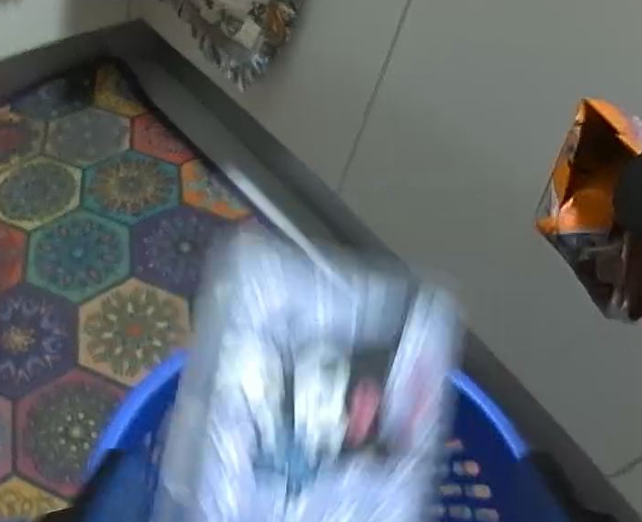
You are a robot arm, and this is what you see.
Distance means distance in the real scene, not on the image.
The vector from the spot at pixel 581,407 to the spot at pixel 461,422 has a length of 21.6cm.
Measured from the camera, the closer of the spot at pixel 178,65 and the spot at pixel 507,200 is the spot at pixel 507,200.
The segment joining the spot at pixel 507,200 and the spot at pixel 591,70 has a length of 14.0cm.
